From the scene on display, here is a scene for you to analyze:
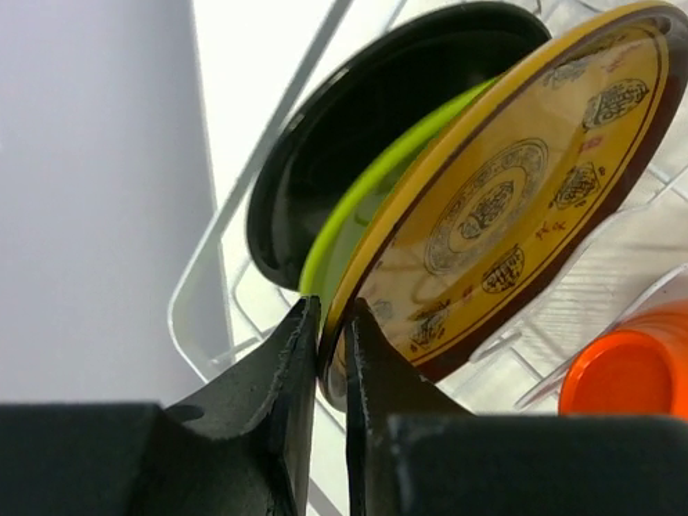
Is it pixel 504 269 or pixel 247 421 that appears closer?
pixel 247 421

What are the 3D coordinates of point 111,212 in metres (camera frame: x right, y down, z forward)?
(-0.161, -0.032, 0.377)

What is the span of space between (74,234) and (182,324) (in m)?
0.111

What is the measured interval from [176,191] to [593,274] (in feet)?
0.986

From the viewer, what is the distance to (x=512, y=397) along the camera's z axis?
30.3cm

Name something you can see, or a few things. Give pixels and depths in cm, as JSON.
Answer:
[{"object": "black plate", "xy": [324, 141], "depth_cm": 18.7}, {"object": "patterned plate", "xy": [517, 197], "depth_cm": 17.6}, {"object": "lime-green plate", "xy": [371, 190], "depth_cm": 16.8}, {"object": "orange bowl", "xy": [683, 376], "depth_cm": 15.8}]

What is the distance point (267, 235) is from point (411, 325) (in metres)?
0.063

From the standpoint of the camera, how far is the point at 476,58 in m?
0.184

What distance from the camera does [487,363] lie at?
1.002ft

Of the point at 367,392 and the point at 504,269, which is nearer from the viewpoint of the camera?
the point at 367,392

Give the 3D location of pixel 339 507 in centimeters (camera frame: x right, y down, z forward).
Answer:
(-0.3, 18.5, 40.4)

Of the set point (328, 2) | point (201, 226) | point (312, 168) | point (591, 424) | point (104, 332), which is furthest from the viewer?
point (201, 226)

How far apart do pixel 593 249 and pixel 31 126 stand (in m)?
0.330

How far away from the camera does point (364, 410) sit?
2.95 inches

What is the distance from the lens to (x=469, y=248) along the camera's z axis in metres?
0.184

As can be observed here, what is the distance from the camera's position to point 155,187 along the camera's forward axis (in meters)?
0.403

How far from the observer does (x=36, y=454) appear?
3.3cm

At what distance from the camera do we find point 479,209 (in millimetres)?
169
